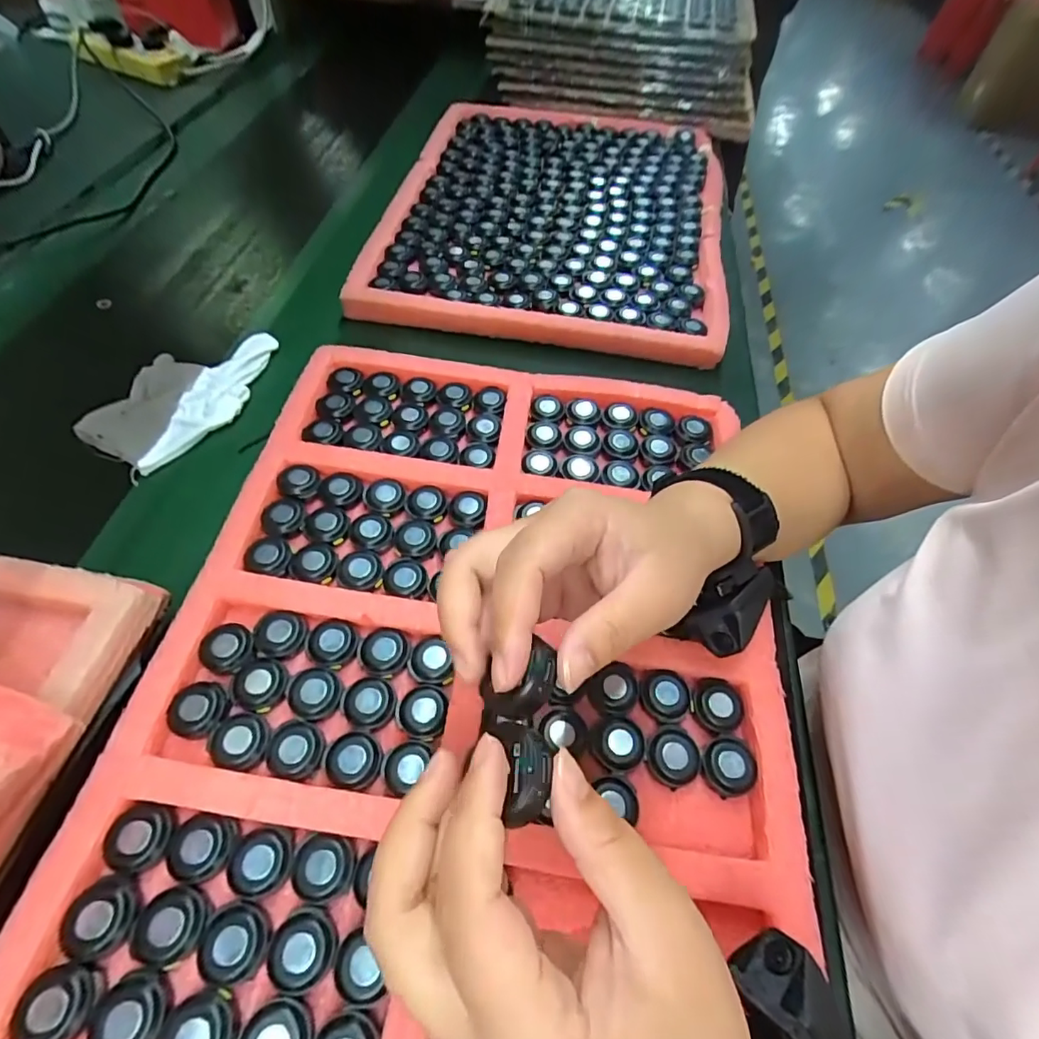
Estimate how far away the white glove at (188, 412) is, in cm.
46.3
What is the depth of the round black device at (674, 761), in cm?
29.0
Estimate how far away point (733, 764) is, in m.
0.282
